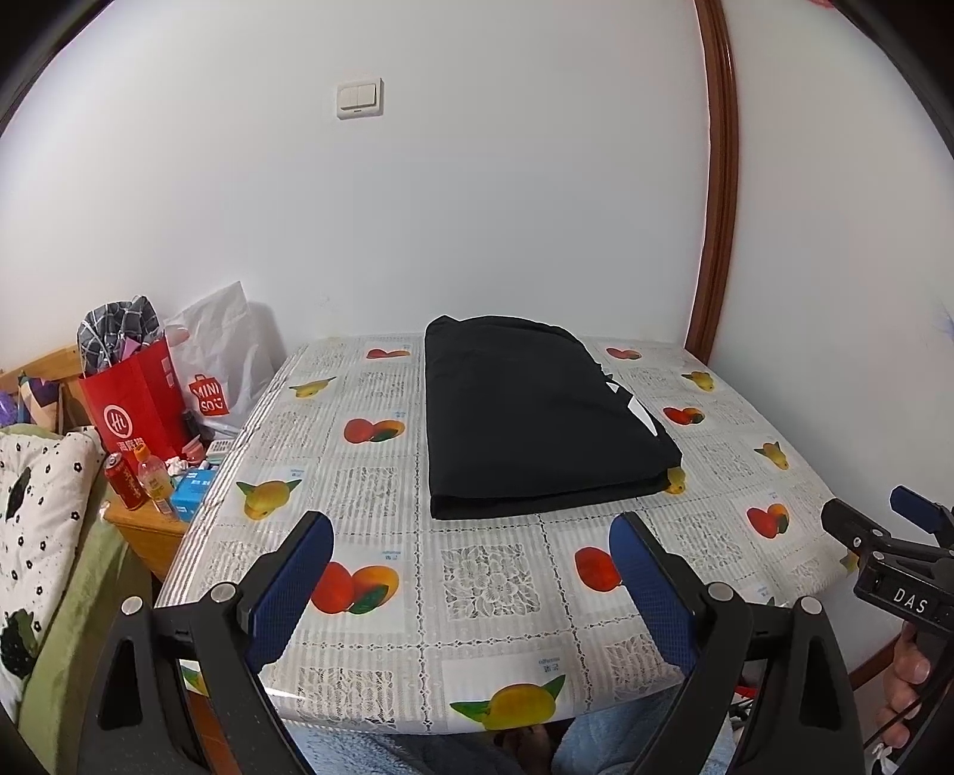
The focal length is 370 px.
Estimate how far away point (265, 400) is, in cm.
52.9
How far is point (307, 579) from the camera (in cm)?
8.6
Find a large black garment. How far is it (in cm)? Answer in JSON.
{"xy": [528, 426], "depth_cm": 39.9}
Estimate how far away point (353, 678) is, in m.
0.21
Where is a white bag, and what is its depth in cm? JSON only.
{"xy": [216, 343], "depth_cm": 57.9}
